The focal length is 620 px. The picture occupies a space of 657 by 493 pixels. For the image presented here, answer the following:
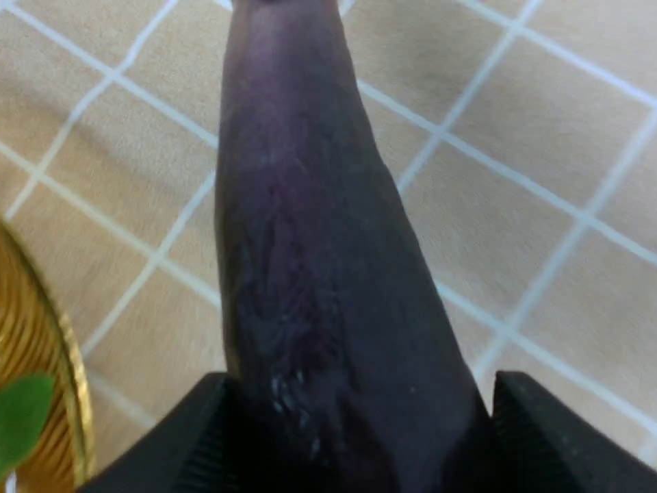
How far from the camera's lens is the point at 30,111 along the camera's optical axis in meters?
0.203

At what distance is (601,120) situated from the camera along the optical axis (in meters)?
0.166

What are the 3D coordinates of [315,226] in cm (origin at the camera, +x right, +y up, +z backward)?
(-0.2, 0.3, -10.0)

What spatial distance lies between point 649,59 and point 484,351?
9.2cm

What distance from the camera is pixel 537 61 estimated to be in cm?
17.3

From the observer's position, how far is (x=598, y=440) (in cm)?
8.6

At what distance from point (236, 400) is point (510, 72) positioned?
0.403ft

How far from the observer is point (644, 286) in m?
0.155

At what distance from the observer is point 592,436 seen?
3.45 inches

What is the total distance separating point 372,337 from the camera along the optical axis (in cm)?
9.3

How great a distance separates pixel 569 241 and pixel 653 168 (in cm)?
2.9

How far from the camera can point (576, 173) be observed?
16.4cm

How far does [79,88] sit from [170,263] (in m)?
0.068

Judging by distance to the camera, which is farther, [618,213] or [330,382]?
[618,213]

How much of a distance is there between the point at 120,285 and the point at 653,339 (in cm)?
14.3

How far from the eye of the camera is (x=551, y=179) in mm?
165

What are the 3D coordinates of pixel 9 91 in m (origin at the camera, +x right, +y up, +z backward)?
(-0.103, 0.050, -0.206)

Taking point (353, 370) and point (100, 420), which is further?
point (100, 420)

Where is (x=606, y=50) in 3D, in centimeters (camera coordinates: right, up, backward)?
(7.6, 5.4, -17.1)

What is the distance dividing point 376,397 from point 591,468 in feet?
0.097

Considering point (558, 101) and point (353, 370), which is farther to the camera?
point (558, 101)
